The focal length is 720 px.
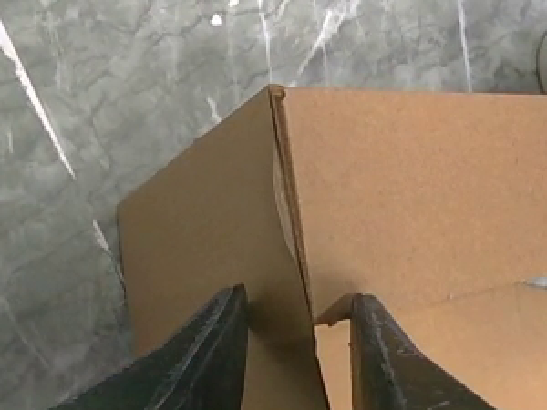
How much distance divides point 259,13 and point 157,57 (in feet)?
0.15

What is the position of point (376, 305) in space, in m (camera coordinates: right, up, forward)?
(0.019, -0.019, 0.132)

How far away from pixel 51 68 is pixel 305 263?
0.370 ft

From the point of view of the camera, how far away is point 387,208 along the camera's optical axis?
0.512ft

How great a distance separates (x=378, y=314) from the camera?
0.414 ft

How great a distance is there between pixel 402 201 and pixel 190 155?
0.172 ft

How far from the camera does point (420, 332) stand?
0.27 meters

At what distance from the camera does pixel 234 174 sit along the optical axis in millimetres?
159

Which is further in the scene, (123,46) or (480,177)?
(123,46)

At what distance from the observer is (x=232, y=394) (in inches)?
4.81

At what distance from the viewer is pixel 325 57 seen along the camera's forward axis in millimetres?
270

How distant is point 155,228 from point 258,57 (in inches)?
3.42

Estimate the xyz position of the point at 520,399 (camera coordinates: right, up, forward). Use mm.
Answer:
(108, -85, 303)

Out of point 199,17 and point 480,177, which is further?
point 199,17

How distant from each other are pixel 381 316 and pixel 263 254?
0.04m

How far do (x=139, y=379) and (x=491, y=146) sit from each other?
0.12 m

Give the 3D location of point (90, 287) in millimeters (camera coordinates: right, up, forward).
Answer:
(-53, -24, 210)

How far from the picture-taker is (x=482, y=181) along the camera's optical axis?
0.571 feet

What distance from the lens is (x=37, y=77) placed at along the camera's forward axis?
0.21m

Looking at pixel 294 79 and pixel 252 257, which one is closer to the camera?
pixel 252 257

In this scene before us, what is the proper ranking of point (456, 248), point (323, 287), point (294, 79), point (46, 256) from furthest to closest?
point (294, 79) → point (46, 256) → point (456, 248) → point (323, 287)

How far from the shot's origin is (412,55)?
29.6 centimetres

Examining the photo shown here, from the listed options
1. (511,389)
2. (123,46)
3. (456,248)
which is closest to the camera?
(456,248)
